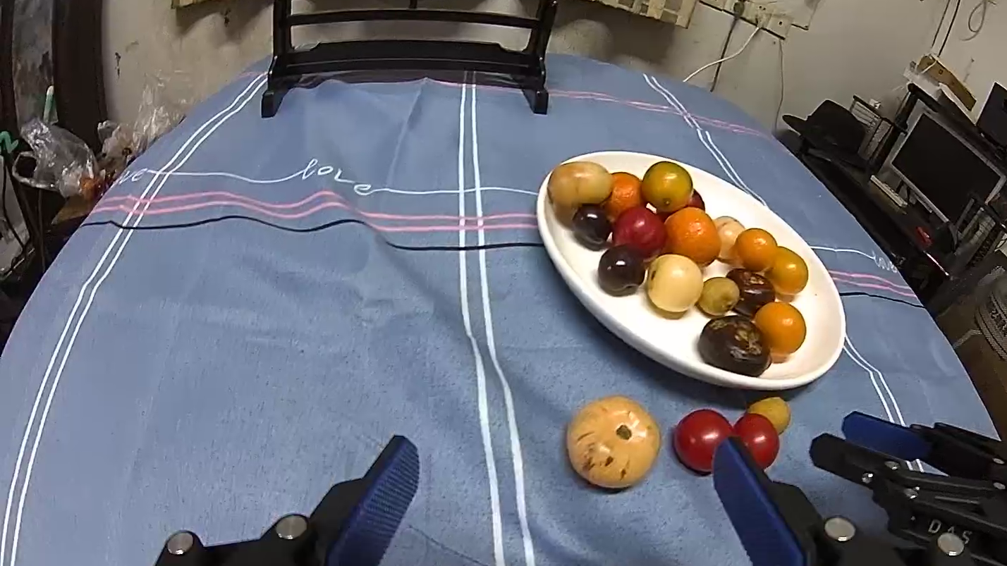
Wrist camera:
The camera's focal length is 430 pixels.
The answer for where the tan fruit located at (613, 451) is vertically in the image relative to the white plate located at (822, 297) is down.
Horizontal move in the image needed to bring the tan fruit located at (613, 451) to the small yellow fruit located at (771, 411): right.
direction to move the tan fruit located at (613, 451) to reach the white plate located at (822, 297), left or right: right
